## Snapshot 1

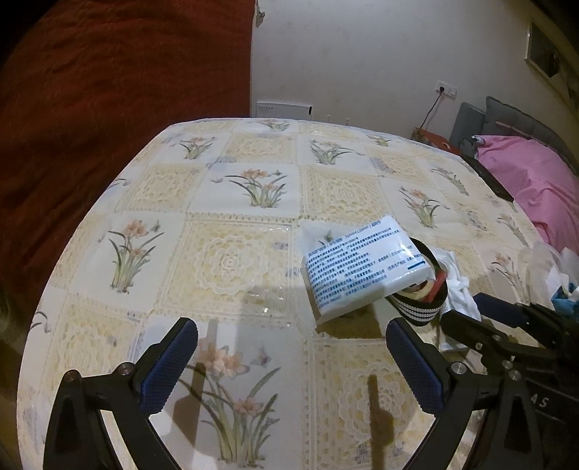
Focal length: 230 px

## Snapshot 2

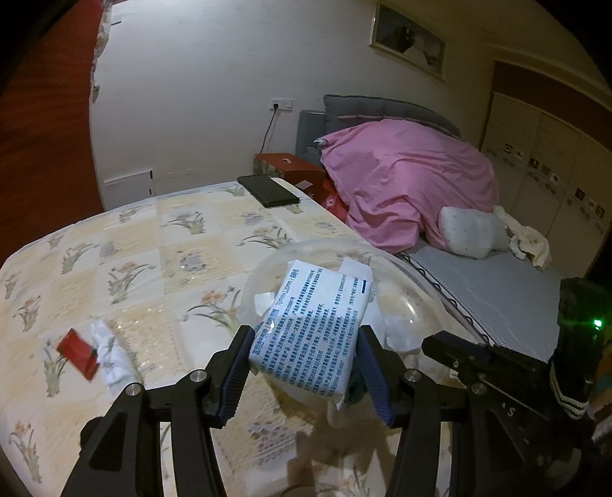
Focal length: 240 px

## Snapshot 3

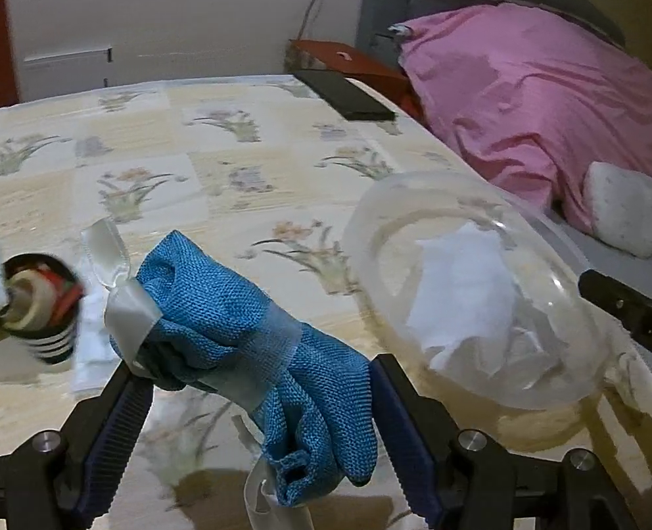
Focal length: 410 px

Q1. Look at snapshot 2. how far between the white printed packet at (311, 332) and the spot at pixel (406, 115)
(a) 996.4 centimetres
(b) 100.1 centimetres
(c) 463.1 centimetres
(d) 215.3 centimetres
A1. (d)

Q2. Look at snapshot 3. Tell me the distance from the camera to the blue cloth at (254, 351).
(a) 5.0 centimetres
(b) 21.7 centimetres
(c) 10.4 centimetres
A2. (c)

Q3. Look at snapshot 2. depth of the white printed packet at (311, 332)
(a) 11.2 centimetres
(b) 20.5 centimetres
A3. (a)

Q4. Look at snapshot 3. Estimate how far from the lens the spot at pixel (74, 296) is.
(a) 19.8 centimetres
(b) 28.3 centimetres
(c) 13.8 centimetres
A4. (a)

